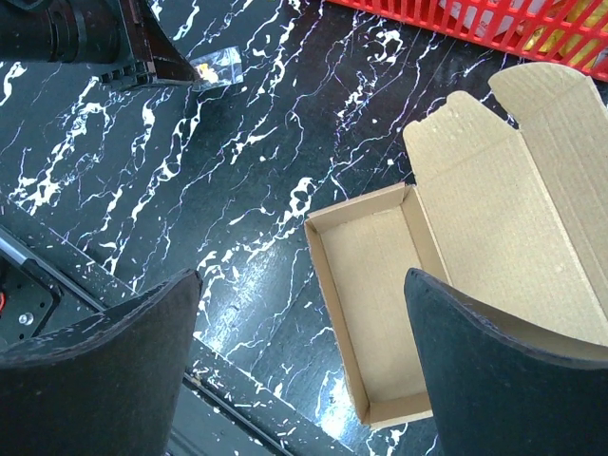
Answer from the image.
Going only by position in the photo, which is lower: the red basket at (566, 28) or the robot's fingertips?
the robot's fingertips
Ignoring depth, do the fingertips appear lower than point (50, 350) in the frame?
no
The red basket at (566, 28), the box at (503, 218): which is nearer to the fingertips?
the box
